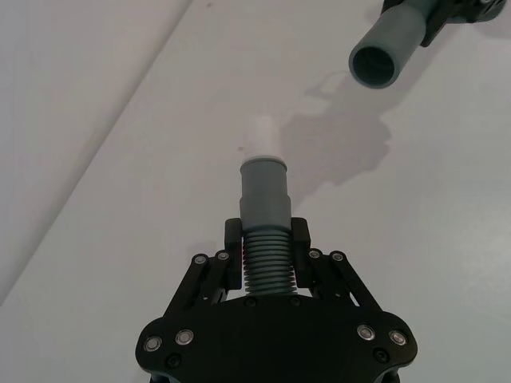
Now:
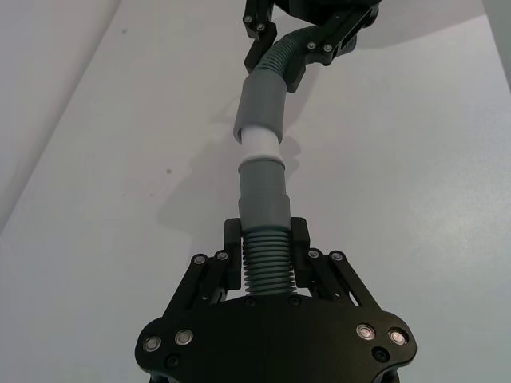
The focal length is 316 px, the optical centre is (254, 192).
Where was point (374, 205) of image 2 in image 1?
[474, 223]
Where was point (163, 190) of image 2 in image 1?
hidden
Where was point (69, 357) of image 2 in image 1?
[148, 304]
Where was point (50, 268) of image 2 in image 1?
[138, 217]
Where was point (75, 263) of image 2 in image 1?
[161, 218]
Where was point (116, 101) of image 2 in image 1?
[214, 69]
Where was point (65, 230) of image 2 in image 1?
[154, 184]
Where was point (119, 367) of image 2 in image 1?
hidden
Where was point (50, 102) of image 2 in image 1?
[152, 61]
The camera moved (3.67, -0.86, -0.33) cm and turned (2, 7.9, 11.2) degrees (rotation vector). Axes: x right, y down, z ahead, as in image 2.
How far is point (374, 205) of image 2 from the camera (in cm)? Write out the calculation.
In image 1: (474, 223)
Lens distortion: small
Corrected for the turn = (474, 223) rotated by (-2, -7.9, -11.2) degrees = (418, 195)
Parallax in x = 418 - 374 = 44 px
Pixels from centre = 418 - 254 = 164 px
Depth = (focal length × move right - pixels from centre × move ahead) / parallax = (316 × 3.67 - 164 × (-0.33)) / 44 = (1159.72 - (-54.12)) / 44 = 1213.84 / 44 = 27.6 cm
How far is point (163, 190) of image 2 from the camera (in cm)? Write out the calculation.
In image 1: hidden, so can't triangulate
Depth by eye ≈ 28.2 cm
